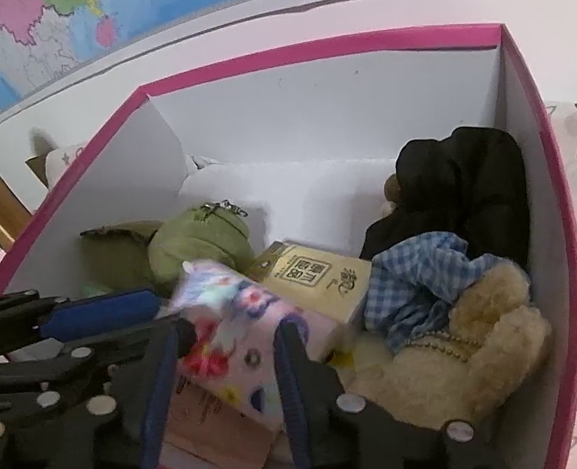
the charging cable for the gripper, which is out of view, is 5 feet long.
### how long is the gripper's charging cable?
5 feet

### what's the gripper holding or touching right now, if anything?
a pink and white patterned packet

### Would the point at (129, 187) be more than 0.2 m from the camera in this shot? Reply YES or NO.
YES.

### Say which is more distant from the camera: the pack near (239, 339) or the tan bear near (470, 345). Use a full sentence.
Comparing the tan bear near (470, 345) and the pack near (239, 339), the more distant object is the pack.

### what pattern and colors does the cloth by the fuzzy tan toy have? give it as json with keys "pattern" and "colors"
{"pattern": "checkered", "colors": ["blue", "white"]}

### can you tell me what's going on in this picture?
a black gripper is reaching into a white bin with pink edges that holds a soft toy, some fabric items, a small tan box and a colorful packet.

